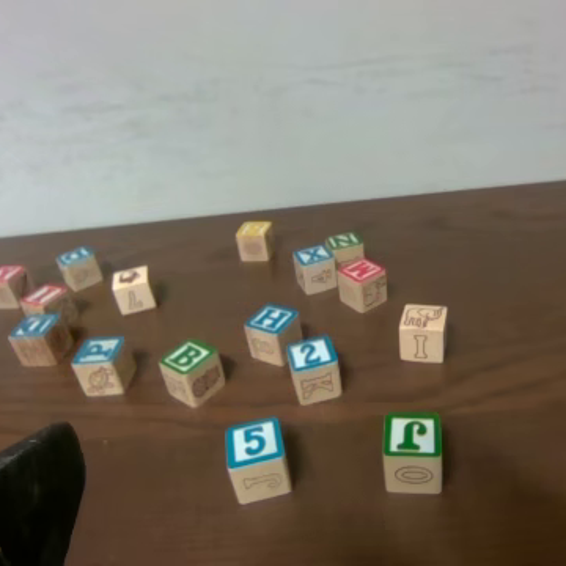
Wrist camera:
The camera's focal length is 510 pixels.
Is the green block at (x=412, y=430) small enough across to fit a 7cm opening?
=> Yes.
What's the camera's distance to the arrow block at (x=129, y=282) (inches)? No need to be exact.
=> 18in.
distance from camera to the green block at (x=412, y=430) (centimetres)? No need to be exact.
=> 27cm.
